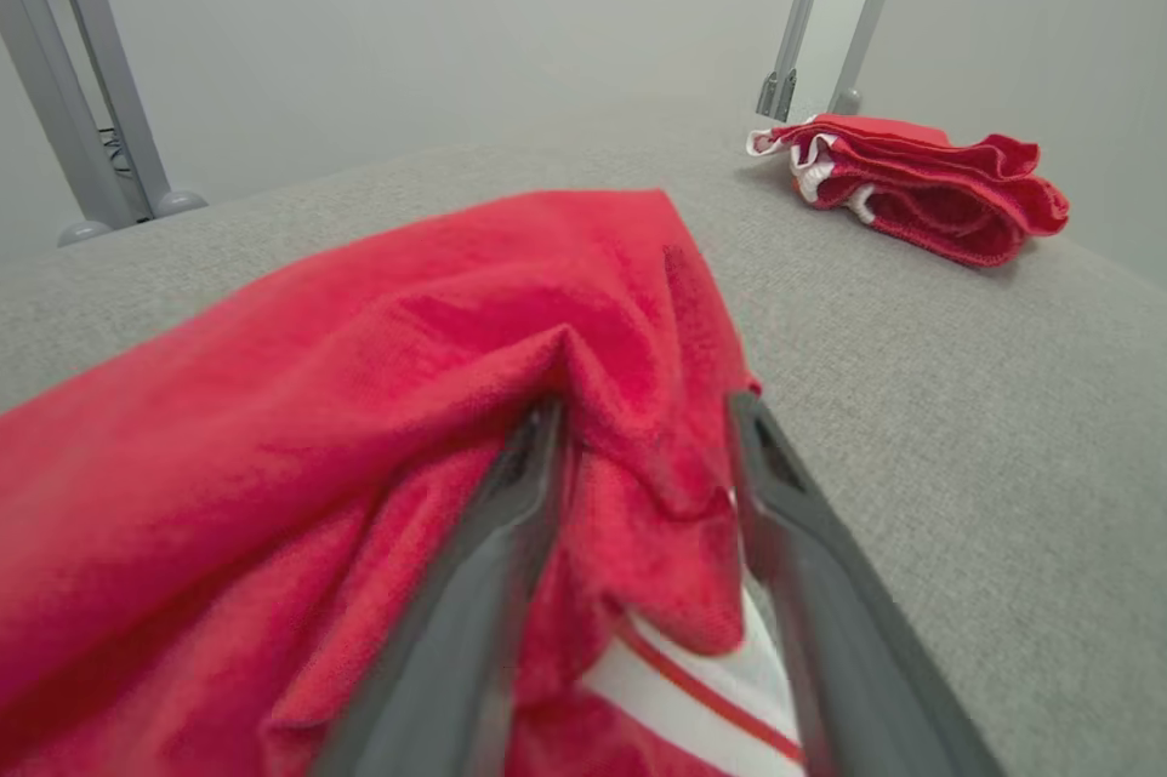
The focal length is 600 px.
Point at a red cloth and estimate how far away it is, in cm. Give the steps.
Location: (958, 199)
Edge pixels: (796, 174), (1068, 210)
Span in pixels = √((1068 − 796)² + (210 − 174)²) = 274 px
True span ≈ 14.1 cm
Distance = focal length × true span ÷ span in pixels = 600 × 14.1 ÷ 274 = 30.9 cm
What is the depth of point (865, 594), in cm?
6.8
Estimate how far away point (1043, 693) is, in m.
0.152
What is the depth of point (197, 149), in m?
0.487
